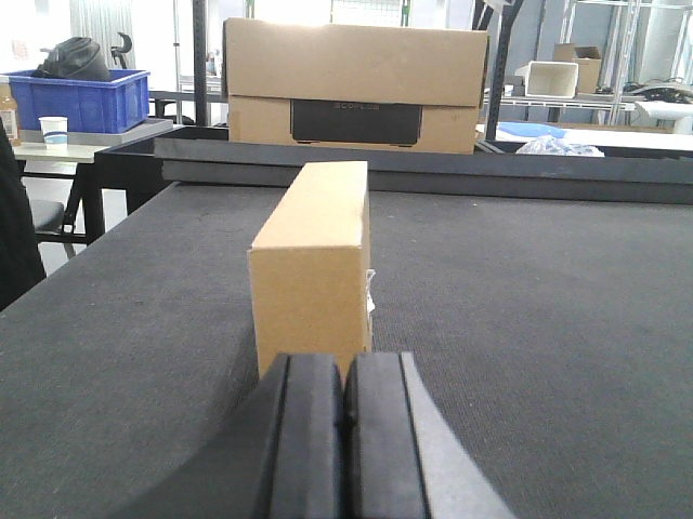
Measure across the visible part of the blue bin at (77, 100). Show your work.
Actual size: about 14.5 cm
Opposite edges: (77, 80), (77, 131)
Size in pixels = 131 - 80 = 51 px
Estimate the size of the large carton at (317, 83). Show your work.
Actual size: about 46.7 cm
Opposite edges: (227, 79), (481, 93)
Size in pixels = sqrt((481 - 227)^2 + (93 - 79)^2) = 254 px
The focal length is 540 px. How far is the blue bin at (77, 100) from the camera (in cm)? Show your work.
Depth = focal length * actual size / size in pixels = 540 * 14.5 / 51 = 153.5 cm
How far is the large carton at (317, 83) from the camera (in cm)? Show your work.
Depth = focal length * actual size / size in pixels = 540 * 46.7 / 254 = 99.3 cm
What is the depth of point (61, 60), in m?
1.578
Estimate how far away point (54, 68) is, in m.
1.568
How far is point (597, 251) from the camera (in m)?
0.747
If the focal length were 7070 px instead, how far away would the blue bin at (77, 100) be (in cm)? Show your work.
Depth = focal length * actual size / size in pixels = 7070 * 14.5 / 51 = 2010.1 cm
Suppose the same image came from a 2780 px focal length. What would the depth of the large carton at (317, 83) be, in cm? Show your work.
Depth = focal length * actual size / size in pixels = 2780 * 46.7 / 254 = 511.1 cm
